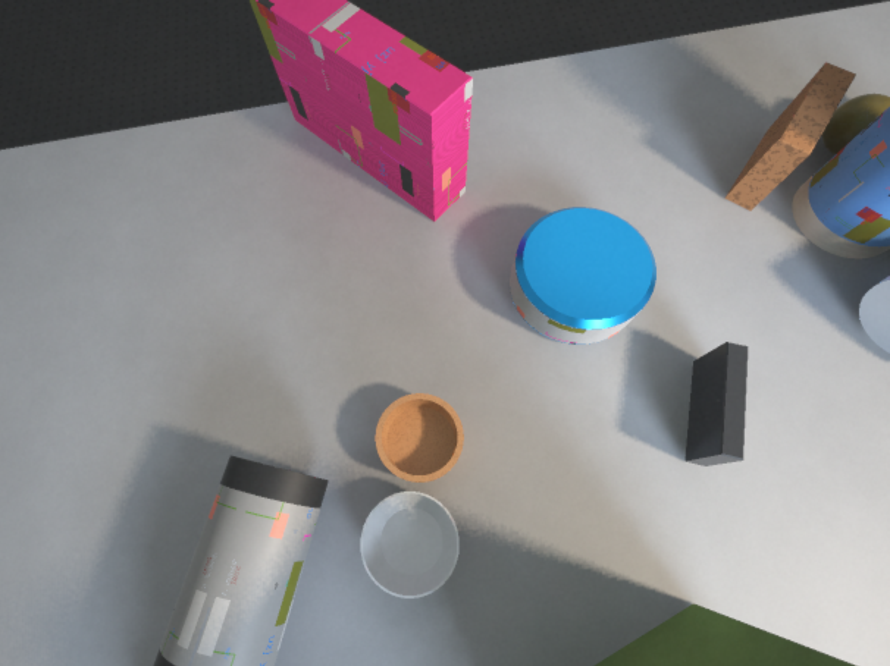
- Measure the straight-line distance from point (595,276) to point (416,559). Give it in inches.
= 7.7
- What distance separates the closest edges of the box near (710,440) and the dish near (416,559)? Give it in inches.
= 5.5
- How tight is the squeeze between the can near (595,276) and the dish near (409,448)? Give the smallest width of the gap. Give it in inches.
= 3.0
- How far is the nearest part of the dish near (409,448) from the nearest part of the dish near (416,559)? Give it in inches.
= 0.2
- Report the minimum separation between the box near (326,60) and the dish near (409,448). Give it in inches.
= 5.2
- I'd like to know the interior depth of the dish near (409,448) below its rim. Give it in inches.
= 0.7
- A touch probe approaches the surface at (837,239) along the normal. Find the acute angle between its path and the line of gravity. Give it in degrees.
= 89
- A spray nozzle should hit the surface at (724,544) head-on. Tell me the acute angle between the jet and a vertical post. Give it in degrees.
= 0
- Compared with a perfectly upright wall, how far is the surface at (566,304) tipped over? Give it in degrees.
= 90
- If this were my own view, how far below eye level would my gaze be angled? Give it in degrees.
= 69
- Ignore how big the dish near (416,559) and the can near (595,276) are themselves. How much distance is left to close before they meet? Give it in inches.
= 4.9
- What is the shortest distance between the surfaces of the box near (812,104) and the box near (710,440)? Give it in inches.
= 4.9
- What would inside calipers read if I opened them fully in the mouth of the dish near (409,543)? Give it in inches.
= 2.0
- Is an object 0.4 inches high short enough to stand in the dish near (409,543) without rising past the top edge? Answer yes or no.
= Yes
